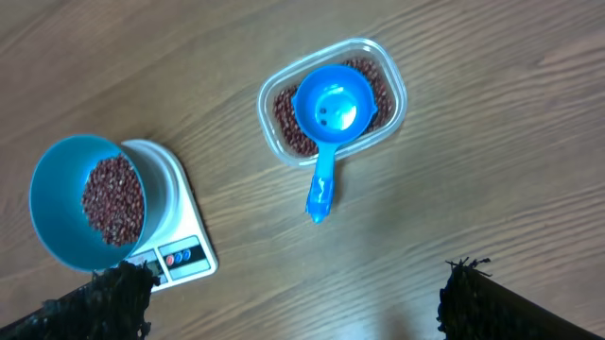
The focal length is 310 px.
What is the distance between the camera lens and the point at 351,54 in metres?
0.348

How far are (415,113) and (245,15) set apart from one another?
268 millimetres

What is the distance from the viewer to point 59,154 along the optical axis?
383 millimetres

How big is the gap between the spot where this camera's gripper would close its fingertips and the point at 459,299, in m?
0.047

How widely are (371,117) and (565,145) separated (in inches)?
9.47

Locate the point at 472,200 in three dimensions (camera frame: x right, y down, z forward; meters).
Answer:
(0.215, 0.040, 0.380)

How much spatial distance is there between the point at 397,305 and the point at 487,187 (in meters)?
0.190

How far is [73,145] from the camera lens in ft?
1.251

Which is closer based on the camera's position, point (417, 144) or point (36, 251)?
point (417, 144)

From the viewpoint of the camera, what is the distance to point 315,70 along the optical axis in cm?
33.6

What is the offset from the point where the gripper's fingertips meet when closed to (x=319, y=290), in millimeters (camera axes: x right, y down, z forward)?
(27, 134, 328)

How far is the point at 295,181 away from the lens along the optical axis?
42.3cm

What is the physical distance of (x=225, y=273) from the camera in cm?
44.8

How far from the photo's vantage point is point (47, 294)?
509mm

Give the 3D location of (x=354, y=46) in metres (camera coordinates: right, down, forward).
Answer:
(0.060, -0.134, 0.337)

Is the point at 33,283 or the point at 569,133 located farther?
the point at 33,283

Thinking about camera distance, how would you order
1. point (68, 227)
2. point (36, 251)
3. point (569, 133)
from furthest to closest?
point (36, 251)
point (68, 227)
point (569, 133)

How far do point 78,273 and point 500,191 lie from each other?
0.636 meters

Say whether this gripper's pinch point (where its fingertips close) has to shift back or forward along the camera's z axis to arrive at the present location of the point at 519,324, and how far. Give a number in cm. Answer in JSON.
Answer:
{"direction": "back", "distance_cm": 3.0}

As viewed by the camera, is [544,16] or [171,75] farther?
[171,75]

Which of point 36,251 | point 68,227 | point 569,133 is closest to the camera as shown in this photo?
point 569,133

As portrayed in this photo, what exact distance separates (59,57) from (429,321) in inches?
26.71

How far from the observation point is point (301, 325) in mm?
430

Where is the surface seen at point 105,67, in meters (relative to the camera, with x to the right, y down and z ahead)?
(-0.302, -0.157, 0.472)

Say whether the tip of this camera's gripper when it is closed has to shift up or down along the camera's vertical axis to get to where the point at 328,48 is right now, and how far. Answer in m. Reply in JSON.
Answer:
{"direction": "up", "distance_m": 0.167}

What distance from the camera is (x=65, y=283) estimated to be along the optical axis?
50.2 centimetres

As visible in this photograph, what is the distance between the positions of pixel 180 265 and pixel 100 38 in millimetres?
371
